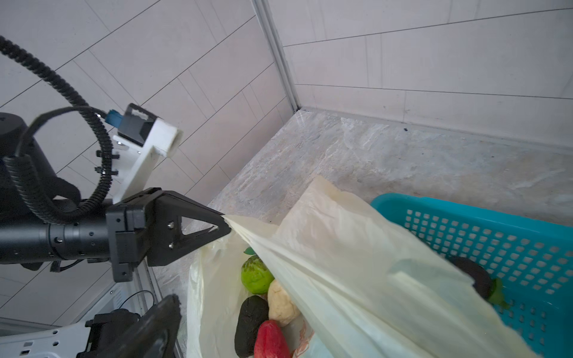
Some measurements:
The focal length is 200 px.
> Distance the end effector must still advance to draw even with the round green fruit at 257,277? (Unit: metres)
0.173 metres
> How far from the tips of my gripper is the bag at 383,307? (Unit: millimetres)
45 millimetres
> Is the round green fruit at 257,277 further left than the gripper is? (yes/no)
yes
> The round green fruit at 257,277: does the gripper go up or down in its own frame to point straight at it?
down
